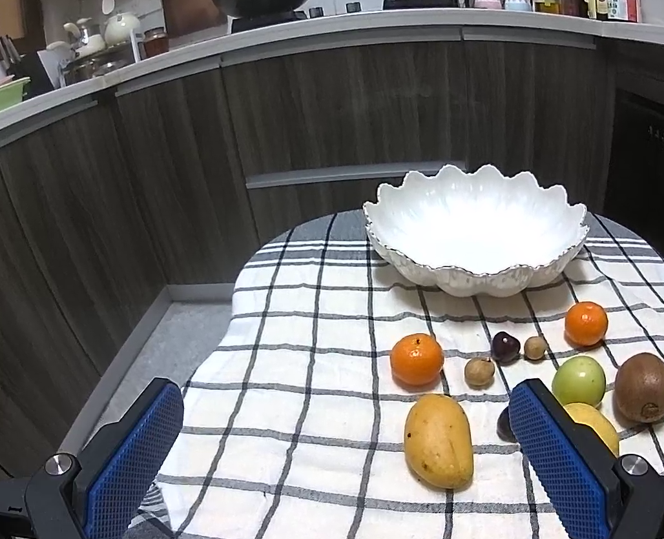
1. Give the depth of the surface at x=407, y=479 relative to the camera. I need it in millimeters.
Approx. 258 millimeters
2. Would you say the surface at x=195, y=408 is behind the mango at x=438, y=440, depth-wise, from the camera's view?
Yep
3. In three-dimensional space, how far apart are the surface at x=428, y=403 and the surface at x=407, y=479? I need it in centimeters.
Approx. 6.0 centimeters
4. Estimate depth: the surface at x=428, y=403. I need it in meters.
Approx. 0.278 meters
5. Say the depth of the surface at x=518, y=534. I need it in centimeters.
Approx. 20.1 centimeters
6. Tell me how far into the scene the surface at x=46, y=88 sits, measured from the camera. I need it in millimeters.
Approx. 1097 millimeters
